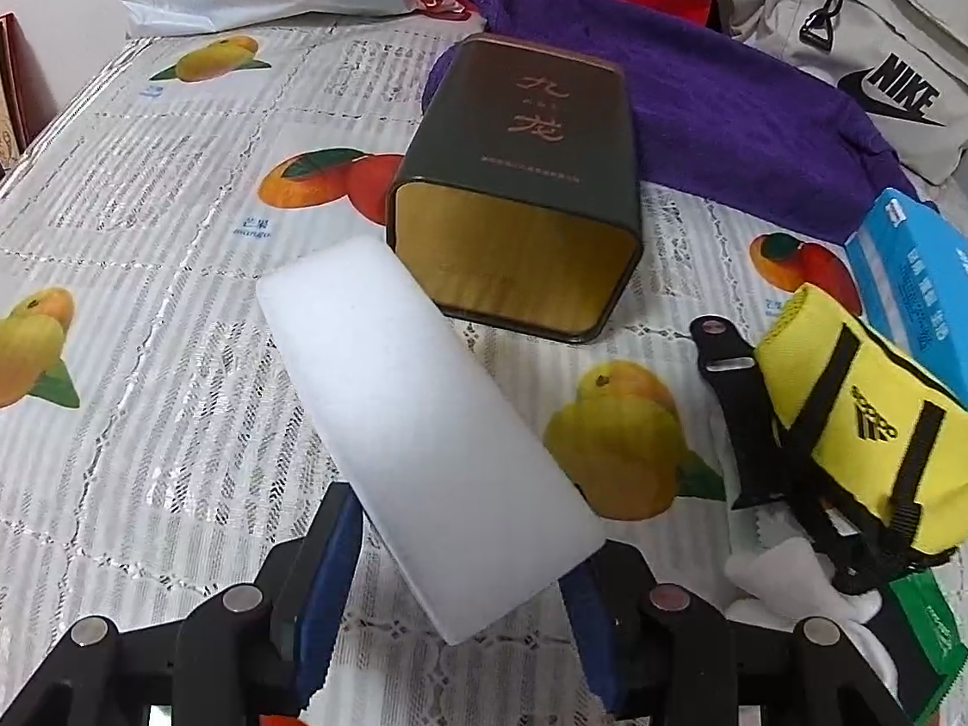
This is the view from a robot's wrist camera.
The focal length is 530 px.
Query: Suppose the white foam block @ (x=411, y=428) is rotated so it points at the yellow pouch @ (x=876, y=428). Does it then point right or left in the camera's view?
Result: Right.
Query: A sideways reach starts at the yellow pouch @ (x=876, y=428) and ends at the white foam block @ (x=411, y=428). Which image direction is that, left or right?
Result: Left.
